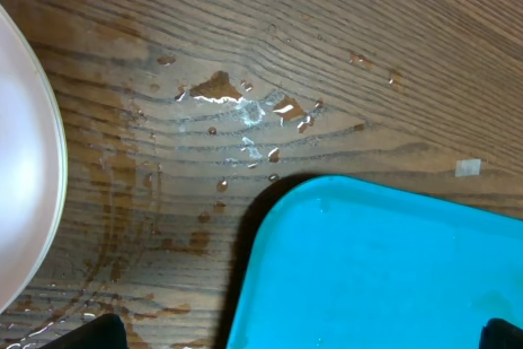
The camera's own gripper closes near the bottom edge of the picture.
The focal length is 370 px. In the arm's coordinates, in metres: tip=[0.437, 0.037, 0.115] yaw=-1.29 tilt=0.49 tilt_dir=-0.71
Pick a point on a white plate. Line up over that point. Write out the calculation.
White plate: pixel (3, 165)
Spot straight below the gripper: (212, 225)
Offset right in the picture ≈ -0.088 m
Offset up in the picture ≈ 0.037 m
Picture right, in the arm's axes = (cos(yaw), sin(yaw)) = (cos(-1.29), sin(-1.29)) = (0.277, -0.961)
Picture up, in the arm's axes = (-sin(yaw), cos(yaw)) = (0.961, 0.277)
Move = offset right · picture right + offset up · picture up = -0.088 · (0.277, -0.961) + 0.037 · (0.961, 0.277) = (0.011, 0.095) m
New position = tip + move = (0.437, 0.037) + (0.011, 0.095) = (0.448, 0.132) m
Length of the move = √(0.011² + 0.095²) = 0.096 m
Lined up to begin with (within 0.02 m)? 0.096 ≥ 0.02, so no
